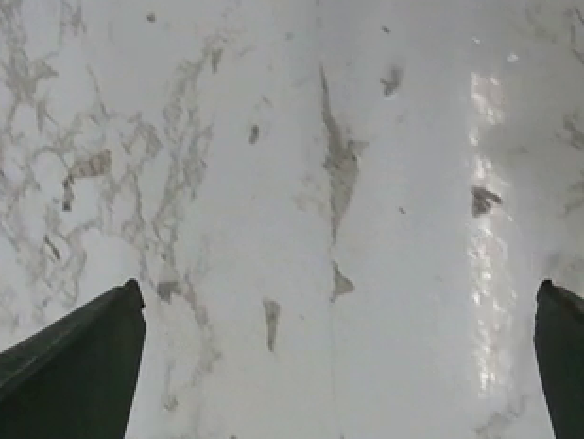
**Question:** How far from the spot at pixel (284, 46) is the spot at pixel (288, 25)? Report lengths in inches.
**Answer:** 0.3 inches.

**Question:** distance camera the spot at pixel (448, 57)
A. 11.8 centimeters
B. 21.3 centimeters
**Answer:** B

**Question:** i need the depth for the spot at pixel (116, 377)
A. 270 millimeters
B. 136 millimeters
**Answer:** B

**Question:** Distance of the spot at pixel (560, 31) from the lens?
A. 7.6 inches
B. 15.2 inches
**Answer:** A

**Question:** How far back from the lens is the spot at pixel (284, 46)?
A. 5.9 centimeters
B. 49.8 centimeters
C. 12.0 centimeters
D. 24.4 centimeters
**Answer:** D

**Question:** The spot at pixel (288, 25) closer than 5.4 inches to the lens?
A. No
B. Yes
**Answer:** A

